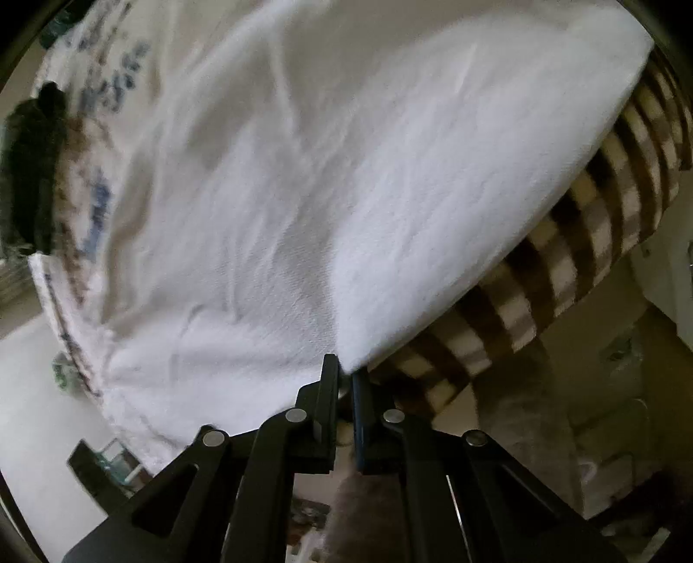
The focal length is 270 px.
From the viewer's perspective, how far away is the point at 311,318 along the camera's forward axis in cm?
13.0

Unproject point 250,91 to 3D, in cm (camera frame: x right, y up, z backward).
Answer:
(-4.8, 10.1, -9.7)

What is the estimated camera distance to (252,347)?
0.146m

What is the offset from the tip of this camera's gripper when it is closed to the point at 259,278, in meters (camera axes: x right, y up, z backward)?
(-0.046, 0.044, -0.002)

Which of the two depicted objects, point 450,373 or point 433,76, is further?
point 450,373

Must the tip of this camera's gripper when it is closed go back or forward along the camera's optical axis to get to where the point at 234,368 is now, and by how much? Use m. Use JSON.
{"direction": "forward", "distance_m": 0.031}

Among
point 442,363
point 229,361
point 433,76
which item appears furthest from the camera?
point 229,361

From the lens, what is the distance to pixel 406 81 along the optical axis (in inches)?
3.26

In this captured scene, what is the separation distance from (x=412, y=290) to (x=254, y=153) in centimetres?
9.7

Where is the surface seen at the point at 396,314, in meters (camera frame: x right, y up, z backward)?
(0.020, -0.008, -0.108)

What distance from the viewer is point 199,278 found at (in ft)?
0.473

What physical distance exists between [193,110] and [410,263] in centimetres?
14.2

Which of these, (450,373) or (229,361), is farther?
(229,361)

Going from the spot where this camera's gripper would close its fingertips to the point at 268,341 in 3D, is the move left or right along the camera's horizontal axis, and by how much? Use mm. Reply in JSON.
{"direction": "left", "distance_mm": 44}

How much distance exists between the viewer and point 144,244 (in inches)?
5.91

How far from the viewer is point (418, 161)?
0.093 m

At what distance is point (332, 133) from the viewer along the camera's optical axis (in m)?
0.099

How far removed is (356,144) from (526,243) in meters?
0.082

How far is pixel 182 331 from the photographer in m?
0.167

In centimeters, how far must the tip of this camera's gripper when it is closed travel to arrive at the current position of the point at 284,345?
3.7

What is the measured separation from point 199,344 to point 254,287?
7.1cm

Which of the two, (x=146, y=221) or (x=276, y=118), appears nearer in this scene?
(x=276, y=118)

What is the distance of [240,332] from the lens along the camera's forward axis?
146 mm

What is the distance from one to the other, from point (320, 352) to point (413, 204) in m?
0.084

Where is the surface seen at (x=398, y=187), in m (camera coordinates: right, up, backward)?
(0.020, 0.043, -0.100)

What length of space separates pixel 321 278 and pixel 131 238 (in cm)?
16.0

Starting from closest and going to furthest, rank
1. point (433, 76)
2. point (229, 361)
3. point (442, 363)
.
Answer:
point (433, 76) → point (442, 363) → point (229, 361)
